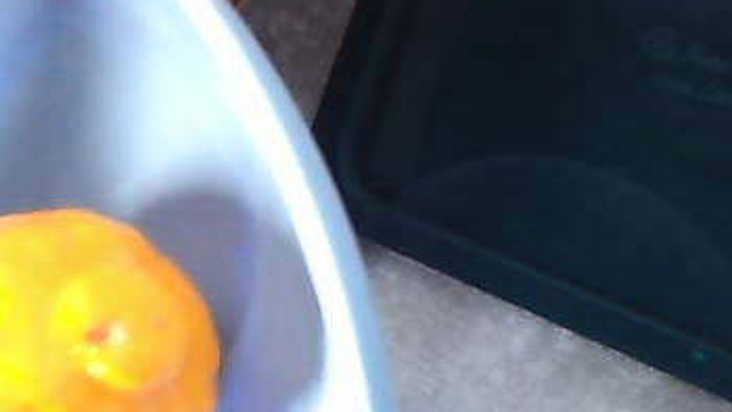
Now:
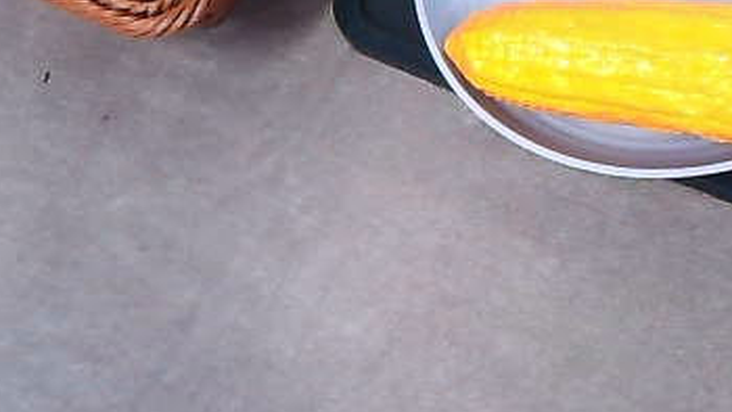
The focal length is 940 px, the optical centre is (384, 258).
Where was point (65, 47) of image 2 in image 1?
hidden
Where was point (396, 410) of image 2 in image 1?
out of view
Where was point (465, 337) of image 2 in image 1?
out of view
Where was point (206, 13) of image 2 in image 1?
hidden
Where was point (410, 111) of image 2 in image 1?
[434, 329]
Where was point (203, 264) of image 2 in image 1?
out of view
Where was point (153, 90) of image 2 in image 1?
hidden
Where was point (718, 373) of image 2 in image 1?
out of view
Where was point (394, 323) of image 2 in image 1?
out of view
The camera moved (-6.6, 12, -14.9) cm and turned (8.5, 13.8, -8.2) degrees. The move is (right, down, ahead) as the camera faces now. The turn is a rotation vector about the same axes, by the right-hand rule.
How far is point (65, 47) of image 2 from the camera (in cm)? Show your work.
Match in image 1: hidden, so can't triangulate
Depth ≈ 46.8 cm
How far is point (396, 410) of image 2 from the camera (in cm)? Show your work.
Match in image 1: out of view, so can't triangulate
Depth ≈ 37.0 cm
